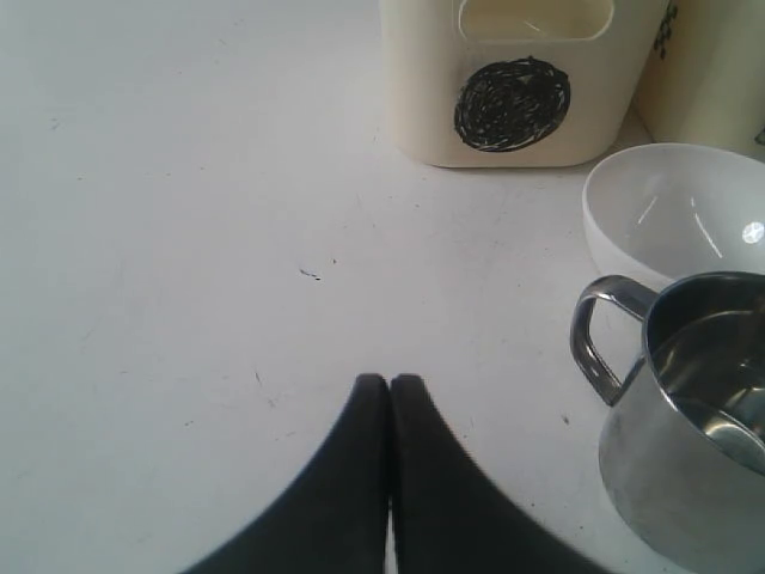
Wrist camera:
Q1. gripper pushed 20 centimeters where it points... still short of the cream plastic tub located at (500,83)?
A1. yes

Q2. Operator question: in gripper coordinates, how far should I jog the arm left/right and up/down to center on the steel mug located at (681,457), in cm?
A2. To line the gripper up with the steel mug located at (681,457) in its own frame, it should move 8.6 centimeters to the right and 4.4 centimeters down.

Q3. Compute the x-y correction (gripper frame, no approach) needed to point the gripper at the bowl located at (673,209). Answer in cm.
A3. The alignment correction needed for the bowl located at (673,209) in gripper coordinates is 16.9 centimeters to the right and 2.2 centimeters down.

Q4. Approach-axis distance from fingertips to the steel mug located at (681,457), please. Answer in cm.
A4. Approx. 4.2 centimeters.

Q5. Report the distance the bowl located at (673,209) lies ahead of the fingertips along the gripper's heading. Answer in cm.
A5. 23.4 centimeters.

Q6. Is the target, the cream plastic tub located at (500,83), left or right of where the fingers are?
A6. Should be right.

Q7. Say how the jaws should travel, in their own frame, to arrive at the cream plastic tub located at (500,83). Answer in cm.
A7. Measured from the fingertips in the end effector's frame, the cream plastic tub located at (500,83) lies 6.6 centimeters to the right, 4.8 centimeters up and 25.1 centimeters forward.

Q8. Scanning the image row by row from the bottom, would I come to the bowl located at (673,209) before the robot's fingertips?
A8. No.

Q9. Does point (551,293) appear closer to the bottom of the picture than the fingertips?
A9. No.

